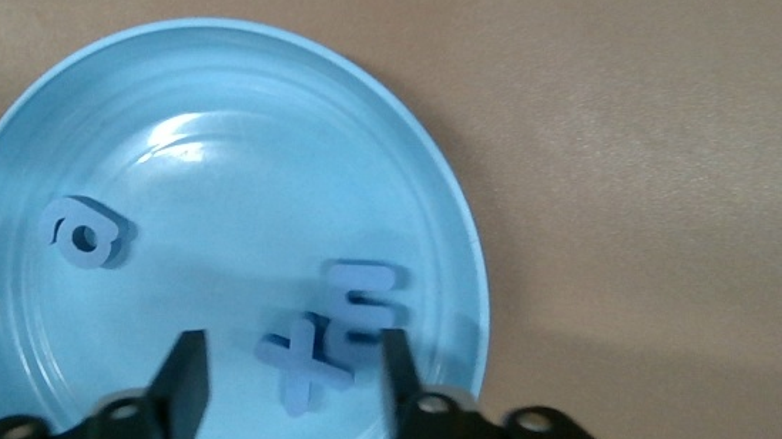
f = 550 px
<question>What distance is the blue plate near x=255, y=161 from the robot's fingertips?
(a) 7.5 cm
(b) 10.9 cm</question>
<answer>(a)</answer>
